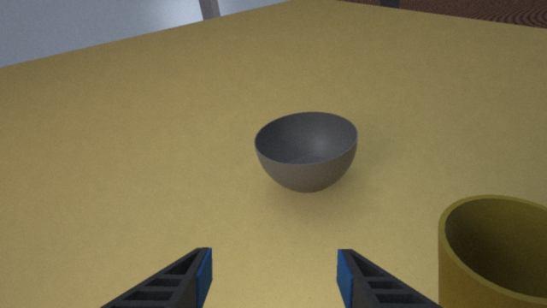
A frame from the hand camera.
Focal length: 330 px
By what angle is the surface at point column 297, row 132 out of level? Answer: around 72°
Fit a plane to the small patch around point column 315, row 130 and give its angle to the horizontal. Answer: around 73°
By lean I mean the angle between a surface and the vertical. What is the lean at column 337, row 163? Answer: around 5°
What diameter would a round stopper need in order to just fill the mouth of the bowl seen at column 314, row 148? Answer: around 9.7 cm
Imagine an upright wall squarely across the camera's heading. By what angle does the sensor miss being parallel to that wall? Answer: around 33°
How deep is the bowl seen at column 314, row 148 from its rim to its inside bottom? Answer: around 4.5 cm
